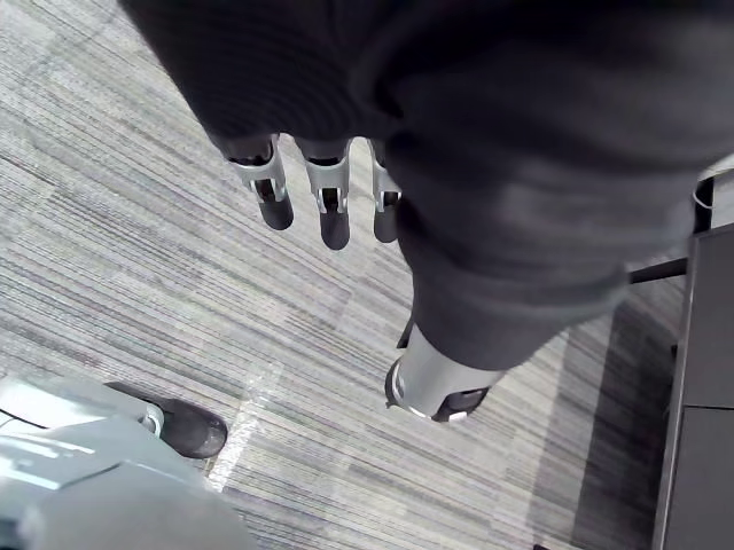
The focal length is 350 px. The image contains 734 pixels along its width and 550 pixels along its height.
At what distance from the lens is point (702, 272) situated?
0.736 metres

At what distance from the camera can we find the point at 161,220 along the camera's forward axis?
552 mm

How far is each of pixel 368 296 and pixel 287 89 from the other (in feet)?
2.006

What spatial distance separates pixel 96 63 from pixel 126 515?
658 millimetres

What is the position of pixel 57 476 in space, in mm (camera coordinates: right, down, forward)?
(-206, 122, 222)

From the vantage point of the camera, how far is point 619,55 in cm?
4.3

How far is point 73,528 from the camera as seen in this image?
190 mm

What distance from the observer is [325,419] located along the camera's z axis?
2.035ft

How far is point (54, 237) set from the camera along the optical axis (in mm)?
497

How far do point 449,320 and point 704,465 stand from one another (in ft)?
2.581

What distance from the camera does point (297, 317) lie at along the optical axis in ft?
2.039

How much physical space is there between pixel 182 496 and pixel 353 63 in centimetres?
31.4

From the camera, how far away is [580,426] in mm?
873

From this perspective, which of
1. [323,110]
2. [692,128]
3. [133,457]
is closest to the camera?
[692,128]

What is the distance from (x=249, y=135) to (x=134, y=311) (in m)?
0.552

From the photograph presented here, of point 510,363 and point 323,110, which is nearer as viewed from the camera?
point 323,110

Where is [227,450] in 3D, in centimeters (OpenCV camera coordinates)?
(-23.8, 26.1, 55.4)

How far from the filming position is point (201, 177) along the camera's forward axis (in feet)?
1.912

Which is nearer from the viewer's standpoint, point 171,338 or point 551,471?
point 171,338

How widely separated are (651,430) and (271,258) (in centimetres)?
113.3

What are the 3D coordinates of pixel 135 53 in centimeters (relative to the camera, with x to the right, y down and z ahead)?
(-39.6, -38.4, 56.5)

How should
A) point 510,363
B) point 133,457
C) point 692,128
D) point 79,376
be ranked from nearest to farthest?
point 692,128
point 510,363
point 133,457
point 79,376

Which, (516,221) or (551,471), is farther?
(551,471)
